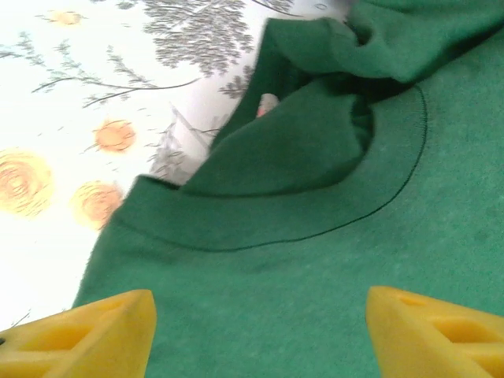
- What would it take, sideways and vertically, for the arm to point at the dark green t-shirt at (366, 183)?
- right 49 mm, up 13 mm
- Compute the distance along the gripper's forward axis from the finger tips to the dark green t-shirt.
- 59 mm
